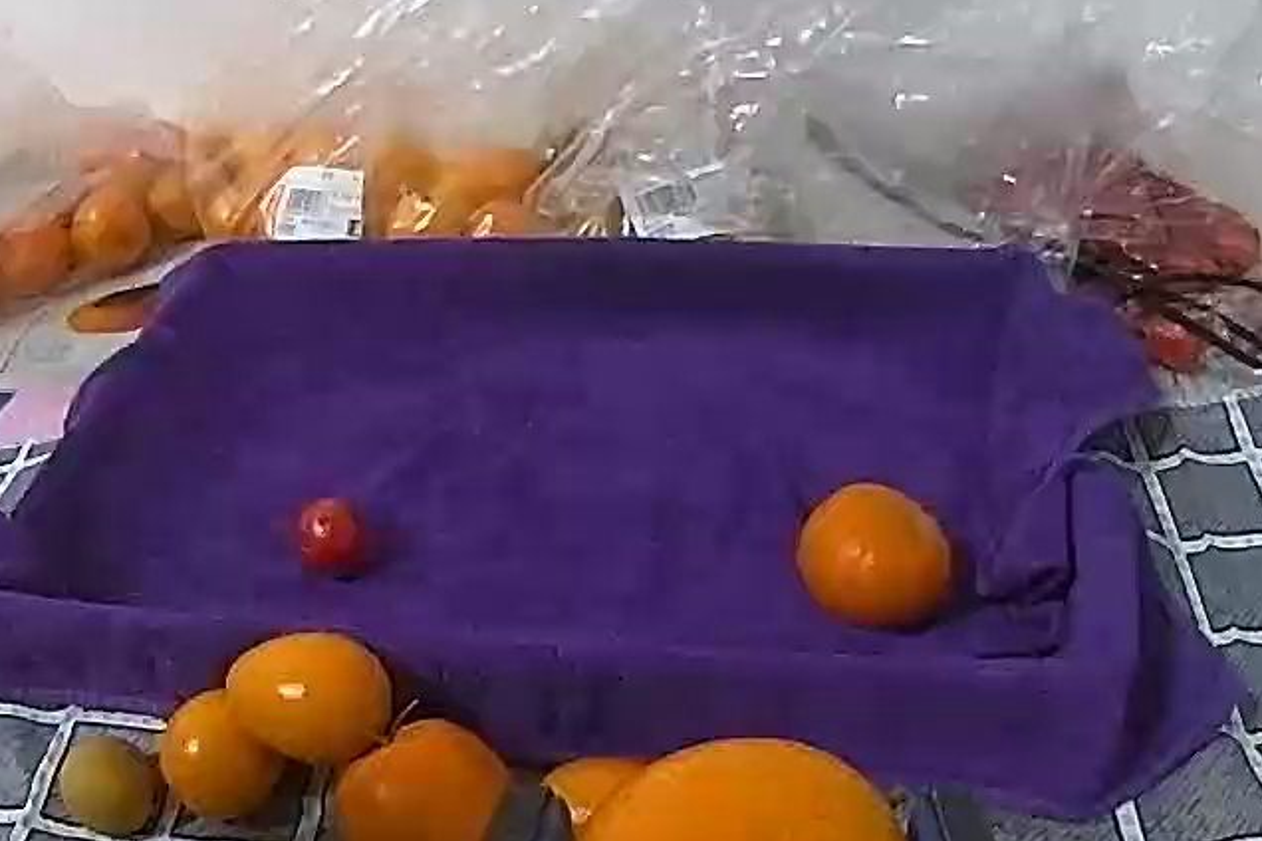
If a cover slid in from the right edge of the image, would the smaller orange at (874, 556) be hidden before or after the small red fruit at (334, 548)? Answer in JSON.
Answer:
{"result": "before"}
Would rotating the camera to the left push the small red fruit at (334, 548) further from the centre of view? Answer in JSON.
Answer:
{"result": "no"}
